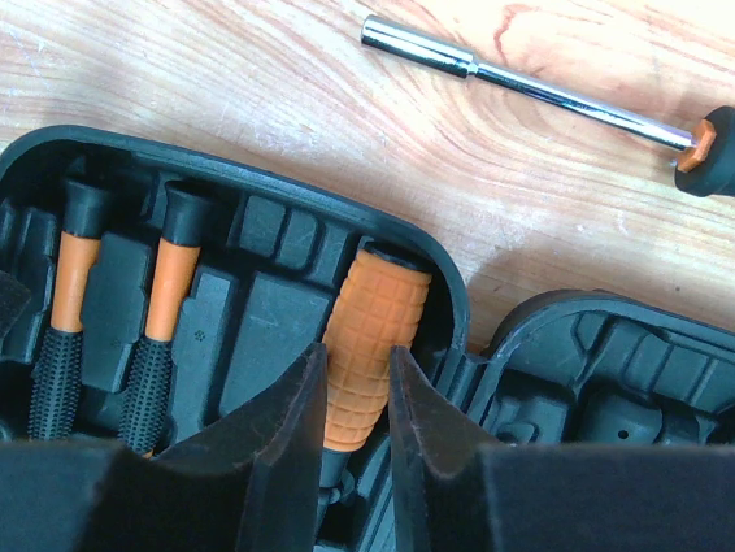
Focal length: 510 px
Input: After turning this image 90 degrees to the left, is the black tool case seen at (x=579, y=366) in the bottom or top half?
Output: top
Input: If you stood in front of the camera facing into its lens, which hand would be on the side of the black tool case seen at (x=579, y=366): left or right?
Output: left
